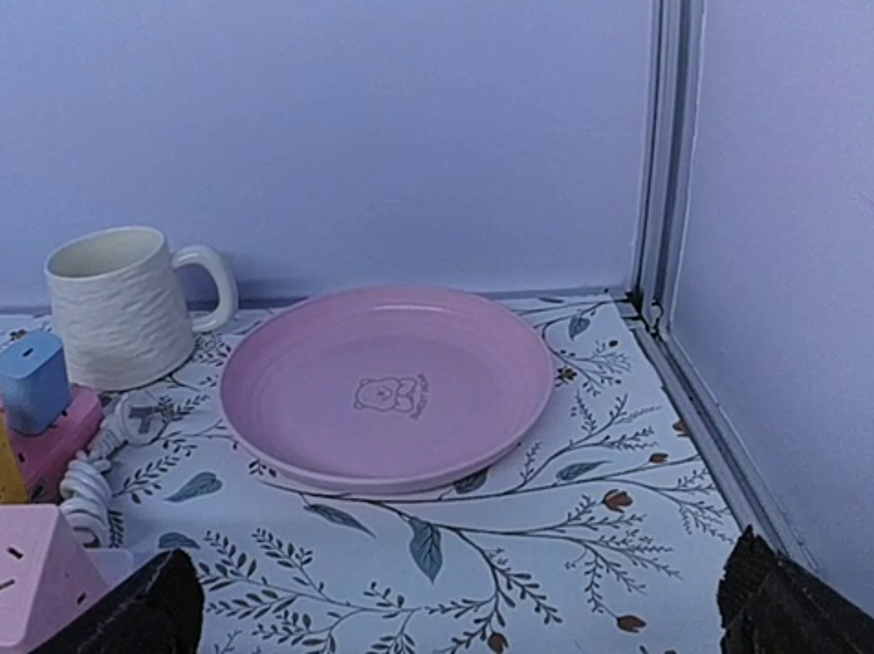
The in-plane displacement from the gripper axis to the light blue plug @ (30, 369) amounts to 22 cm to the left and 8 cm down.
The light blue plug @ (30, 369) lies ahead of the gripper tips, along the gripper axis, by 16 cm.
